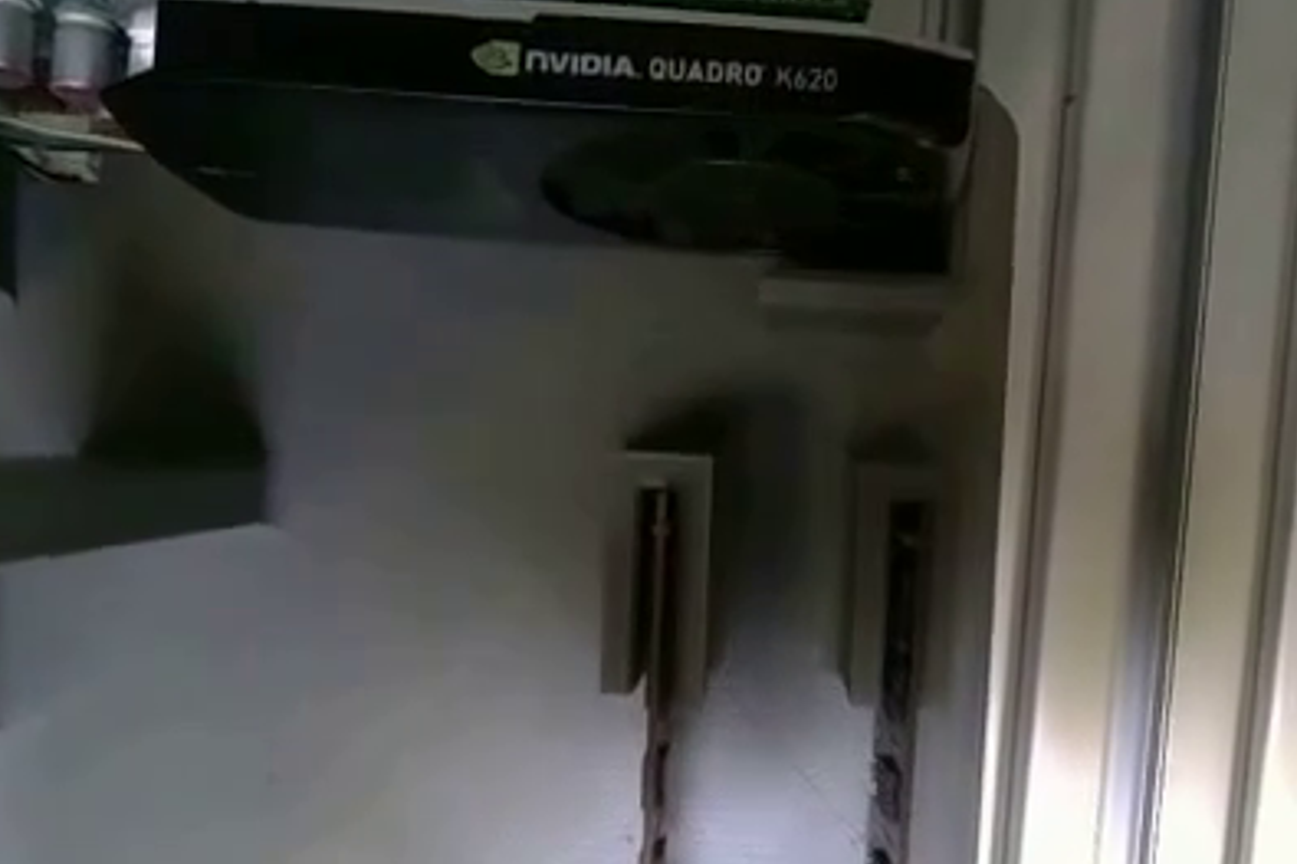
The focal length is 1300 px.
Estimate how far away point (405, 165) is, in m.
0.15
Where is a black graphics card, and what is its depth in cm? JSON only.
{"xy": [313, 100], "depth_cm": 12.9}
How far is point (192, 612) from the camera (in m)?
0.21
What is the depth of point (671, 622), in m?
0.19
